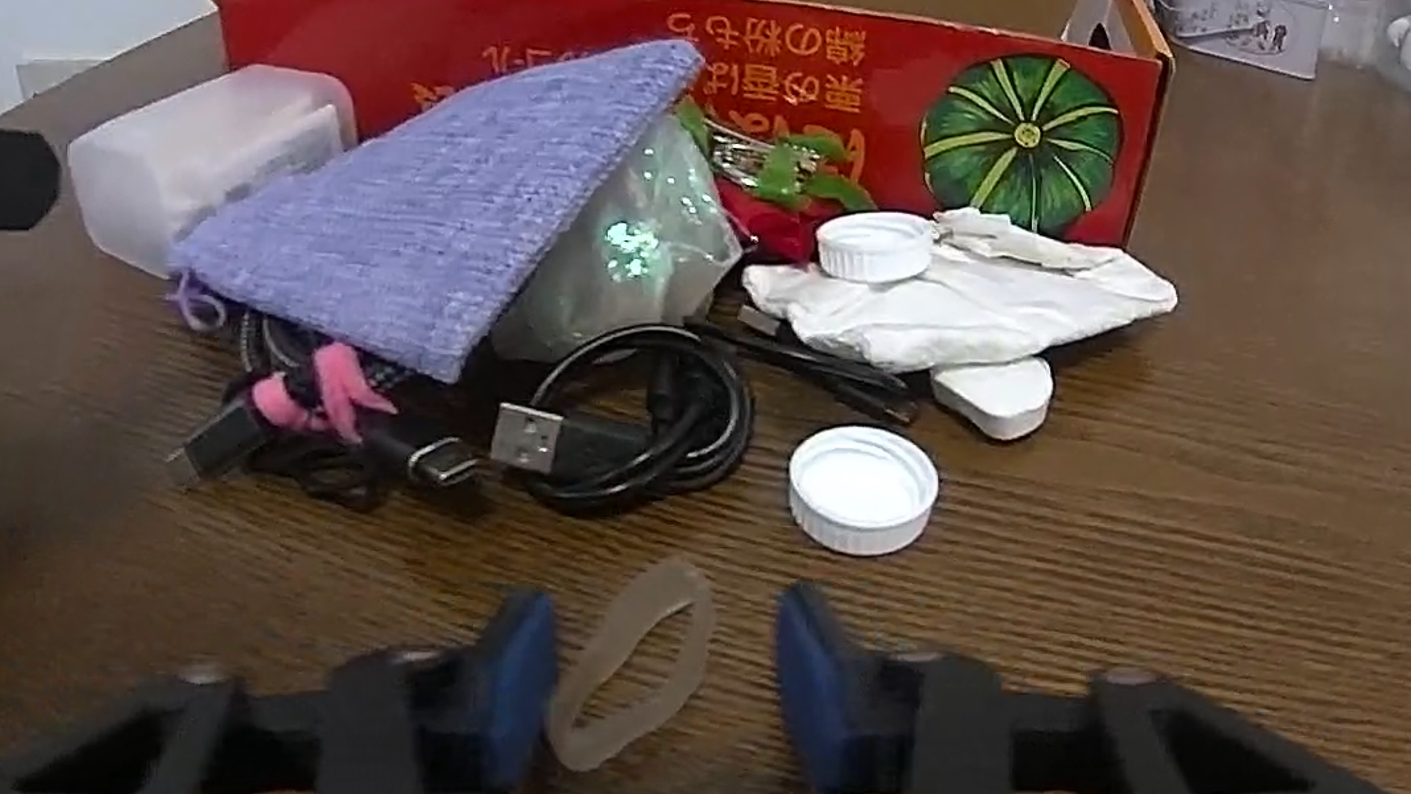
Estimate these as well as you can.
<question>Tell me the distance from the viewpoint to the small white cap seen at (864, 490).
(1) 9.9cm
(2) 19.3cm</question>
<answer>(2)</answer>
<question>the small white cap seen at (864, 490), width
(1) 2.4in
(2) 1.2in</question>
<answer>(2)</answer>
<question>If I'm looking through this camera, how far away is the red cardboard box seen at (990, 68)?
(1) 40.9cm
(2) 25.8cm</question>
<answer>(2)</answer>
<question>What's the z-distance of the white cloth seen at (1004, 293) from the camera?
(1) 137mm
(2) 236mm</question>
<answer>(2)</answer>
